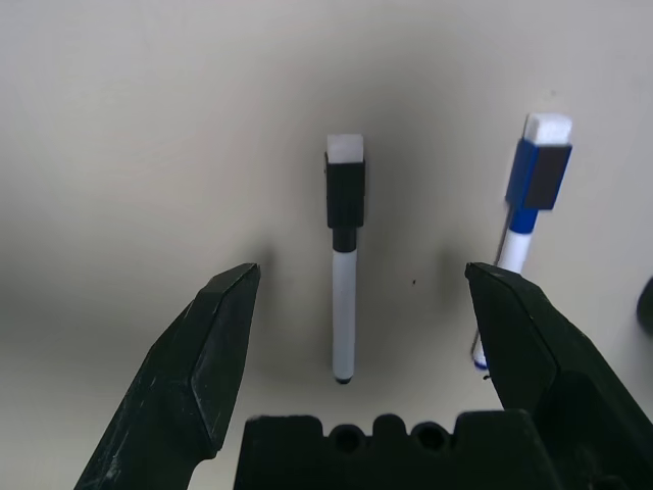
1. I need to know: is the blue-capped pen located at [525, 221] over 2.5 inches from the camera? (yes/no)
yes
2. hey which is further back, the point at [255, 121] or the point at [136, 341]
the point at [136, 341]
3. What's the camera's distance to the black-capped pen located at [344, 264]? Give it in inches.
6.0 inches
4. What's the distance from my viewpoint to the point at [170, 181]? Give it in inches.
5.5 inches
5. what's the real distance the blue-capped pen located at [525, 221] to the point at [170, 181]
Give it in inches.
5.0 inches
